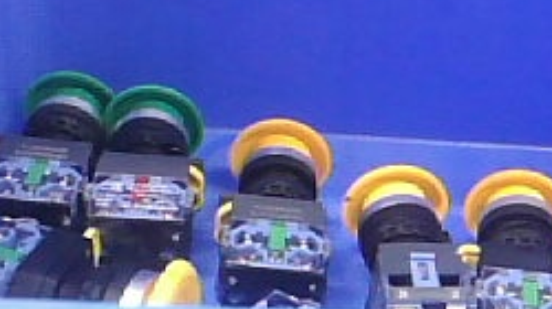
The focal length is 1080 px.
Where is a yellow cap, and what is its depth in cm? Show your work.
Location: (387, 182)
Edge pixels: (345, 203), (446, 187)
Size in pixels = sqrt((446 - 345)^2 + (203 - 187)^2) = 102 px
Real size: about 3.7 cm
Depth = focal length * real size / size in pixels = 1080 * 3.7 / 102 = 39.2 cm
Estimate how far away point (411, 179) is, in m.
0.388
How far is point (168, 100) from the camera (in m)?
0.418
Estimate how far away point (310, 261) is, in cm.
36.0
